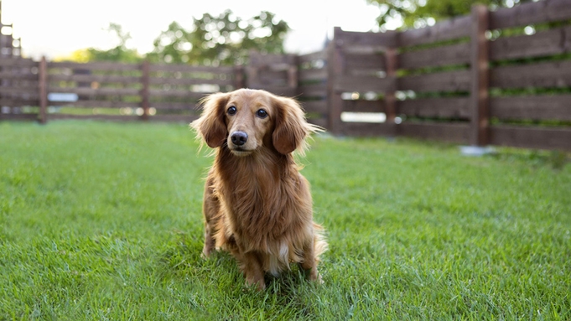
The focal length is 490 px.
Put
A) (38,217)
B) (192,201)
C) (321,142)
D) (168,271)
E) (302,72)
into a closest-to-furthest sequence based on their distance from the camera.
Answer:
(168,271) → (38,217) → (192,201) → (321,142) → (302,72)

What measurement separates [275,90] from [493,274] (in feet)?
31.5

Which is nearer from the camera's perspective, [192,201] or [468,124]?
[192,201]

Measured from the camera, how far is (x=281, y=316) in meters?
2.00

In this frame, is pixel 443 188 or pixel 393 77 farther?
pixel 393 77

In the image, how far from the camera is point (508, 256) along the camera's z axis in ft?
8.75

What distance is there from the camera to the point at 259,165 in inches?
94.7

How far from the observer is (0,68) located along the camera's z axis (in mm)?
13047

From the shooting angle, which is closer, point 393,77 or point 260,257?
point 260,257

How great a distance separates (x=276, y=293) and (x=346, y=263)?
488 mm

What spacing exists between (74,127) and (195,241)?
8323 millimetres

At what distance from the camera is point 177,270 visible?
245 cm

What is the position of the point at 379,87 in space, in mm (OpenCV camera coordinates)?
(1747, -1357, 9164)

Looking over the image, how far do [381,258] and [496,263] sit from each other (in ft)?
2.00

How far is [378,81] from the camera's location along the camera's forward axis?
30.0 feet

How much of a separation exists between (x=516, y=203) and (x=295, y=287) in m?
2.34

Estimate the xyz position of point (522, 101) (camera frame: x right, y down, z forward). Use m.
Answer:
(3.16, -0.78, 6.55)

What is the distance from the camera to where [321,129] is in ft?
9.04

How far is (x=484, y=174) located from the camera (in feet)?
16.8

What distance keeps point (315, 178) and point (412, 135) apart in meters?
4.58

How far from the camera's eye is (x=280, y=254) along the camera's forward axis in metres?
2.36

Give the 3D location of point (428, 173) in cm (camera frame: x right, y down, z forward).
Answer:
(153, 14, 525)

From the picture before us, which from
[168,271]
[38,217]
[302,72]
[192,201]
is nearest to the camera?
[168,271]
